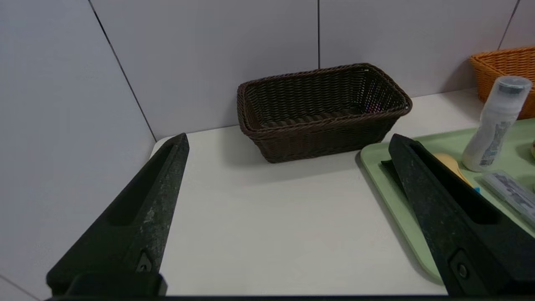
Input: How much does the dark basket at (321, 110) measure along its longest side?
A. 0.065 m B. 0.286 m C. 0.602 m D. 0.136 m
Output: B. 0.286 m
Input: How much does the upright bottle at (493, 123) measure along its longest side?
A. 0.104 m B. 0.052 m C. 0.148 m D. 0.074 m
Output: C. 0.148 m
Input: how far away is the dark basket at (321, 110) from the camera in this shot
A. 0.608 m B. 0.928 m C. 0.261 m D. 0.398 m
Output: A. 0.608 m
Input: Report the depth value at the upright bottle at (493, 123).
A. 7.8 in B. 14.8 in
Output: B. 14.8 in
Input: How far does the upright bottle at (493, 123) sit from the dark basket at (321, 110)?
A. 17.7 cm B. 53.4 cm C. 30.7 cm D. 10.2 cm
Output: C. 30.7 cm
